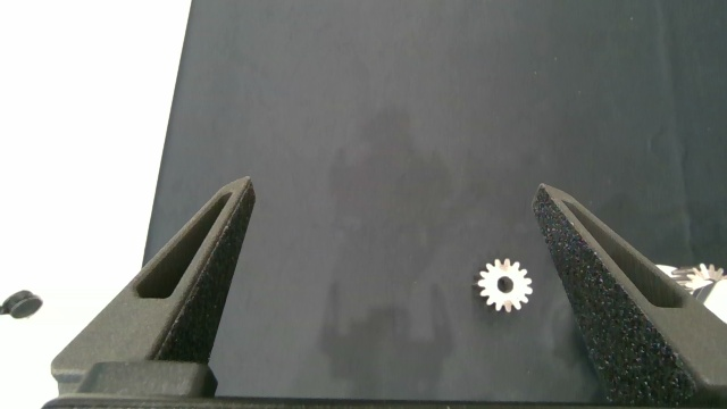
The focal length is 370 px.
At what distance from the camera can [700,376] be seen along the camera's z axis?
0.065 m

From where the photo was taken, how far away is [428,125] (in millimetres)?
441

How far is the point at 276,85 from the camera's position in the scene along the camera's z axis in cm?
46.6

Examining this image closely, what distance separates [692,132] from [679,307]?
18.54 inches

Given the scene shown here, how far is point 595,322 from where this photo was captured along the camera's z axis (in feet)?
0.300

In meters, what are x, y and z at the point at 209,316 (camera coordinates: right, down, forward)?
(-0.037, 0.027, 0.087)

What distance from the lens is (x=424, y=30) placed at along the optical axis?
0.476m

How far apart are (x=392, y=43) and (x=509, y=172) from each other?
0.220 metres

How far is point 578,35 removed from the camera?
18.10 inches

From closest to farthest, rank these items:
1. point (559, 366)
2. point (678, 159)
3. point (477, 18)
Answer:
1. point (559, 366)
2. point (678, 159)
3. point (477, 18)

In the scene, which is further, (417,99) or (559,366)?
(417,99)

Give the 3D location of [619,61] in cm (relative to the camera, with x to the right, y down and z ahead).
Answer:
(31.4, -17.4, 44.7)

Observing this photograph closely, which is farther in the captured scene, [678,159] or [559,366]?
[678,159]

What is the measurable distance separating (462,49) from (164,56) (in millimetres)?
392

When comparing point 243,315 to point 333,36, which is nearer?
point 243,315

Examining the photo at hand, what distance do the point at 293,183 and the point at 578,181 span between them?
324 millimetres

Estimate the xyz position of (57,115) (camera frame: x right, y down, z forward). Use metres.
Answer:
(-0.398, -0.116, 0.475)

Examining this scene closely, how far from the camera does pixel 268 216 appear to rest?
423mm

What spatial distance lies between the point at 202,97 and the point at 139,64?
10.8cm

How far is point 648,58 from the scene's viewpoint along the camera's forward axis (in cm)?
44.5

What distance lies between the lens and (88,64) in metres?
0.492

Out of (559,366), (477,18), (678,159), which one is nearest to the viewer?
(559,366)

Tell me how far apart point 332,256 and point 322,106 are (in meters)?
0.185
